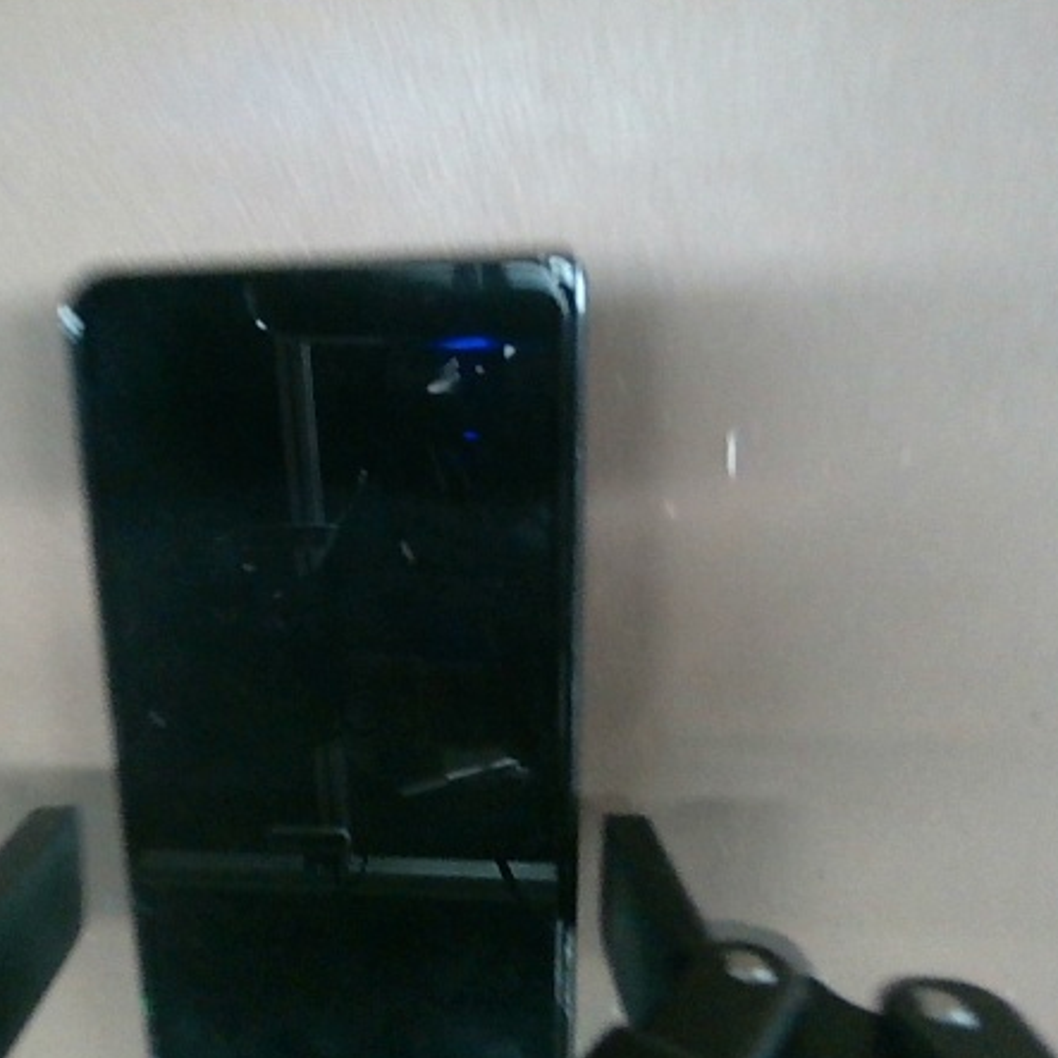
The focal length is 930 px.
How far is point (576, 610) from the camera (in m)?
0.13
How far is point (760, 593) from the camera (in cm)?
14.1
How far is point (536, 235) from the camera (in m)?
0.13
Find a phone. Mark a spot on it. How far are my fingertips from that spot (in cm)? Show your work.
Where the fingertips would meet: pixel (351, 839), depth ≈ 16.4 cm
Phone: pixel (335, 452), depth ≈ 12.5 cm
Ahead = object depth - fingertip depth = 12.5 - 16.4 = -3.9 cm
Right of the fingertips ≈ 0.0 cm
Down from the fingertips ≈ -6.7 cm
Total distance = √(ahead² + right² + down²) = √((-3.9)² + 0.0² + (-6.7)²) = 7.8 cm
